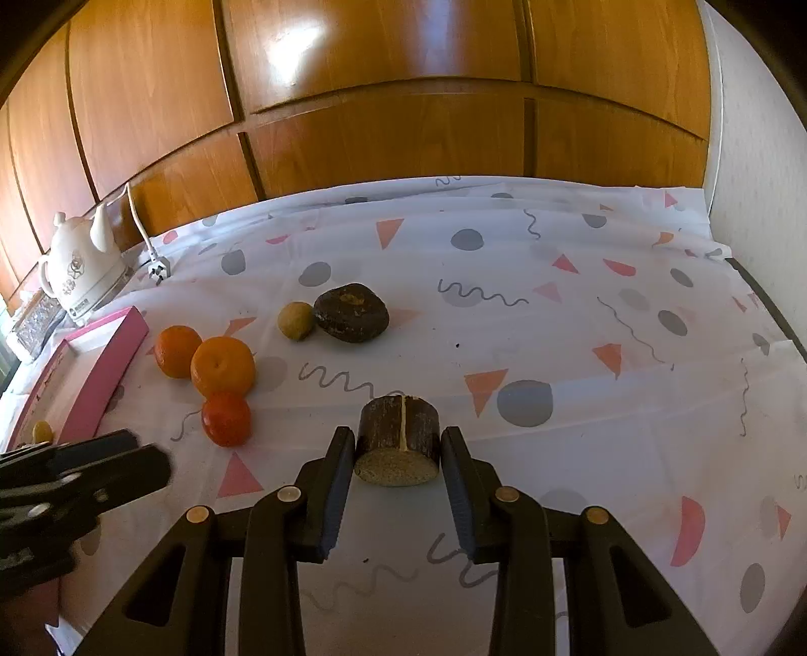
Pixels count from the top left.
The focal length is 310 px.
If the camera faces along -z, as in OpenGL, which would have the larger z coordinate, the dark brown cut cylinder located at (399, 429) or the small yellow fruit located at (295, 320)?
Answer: the dark brown cut cylinder
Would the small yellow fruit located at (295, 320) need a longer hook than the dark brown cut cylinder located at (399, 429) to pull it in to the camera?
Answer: yes
